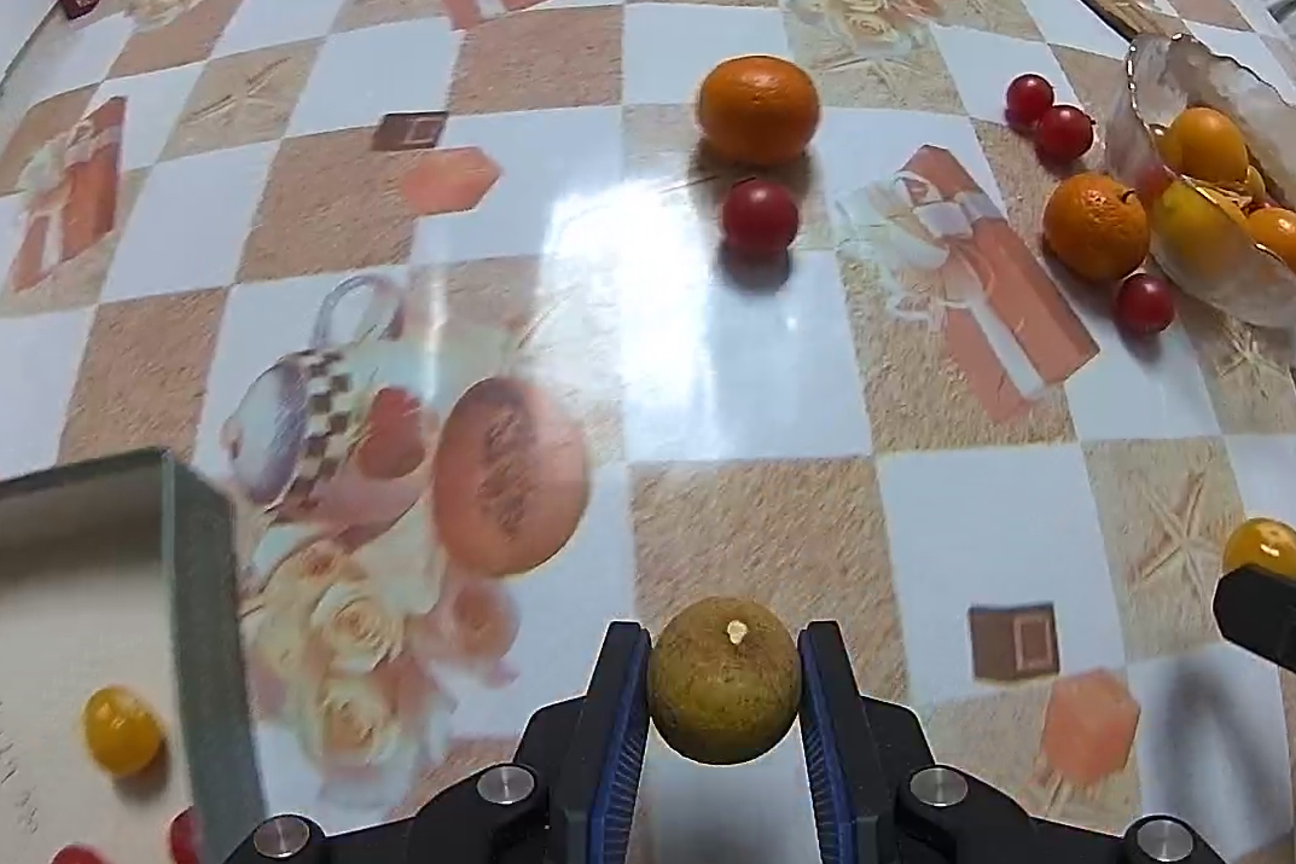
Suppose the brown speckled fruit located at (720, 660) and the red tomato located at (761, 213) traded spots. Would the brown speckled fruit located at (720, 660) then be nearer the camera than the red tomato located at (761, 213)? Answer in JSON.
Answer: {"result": "no"}
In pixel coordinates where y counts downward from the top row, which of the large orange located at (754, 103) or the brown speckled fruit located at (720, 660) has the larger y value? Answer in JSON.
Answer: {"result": "the brown speckled fruit"}
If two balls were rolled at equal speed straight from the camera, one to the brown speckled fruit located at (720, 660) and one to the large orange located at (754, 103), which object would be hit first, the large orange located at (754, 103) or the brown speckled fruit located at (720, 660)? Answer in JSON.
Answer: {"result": "the brown speckled fruit"}
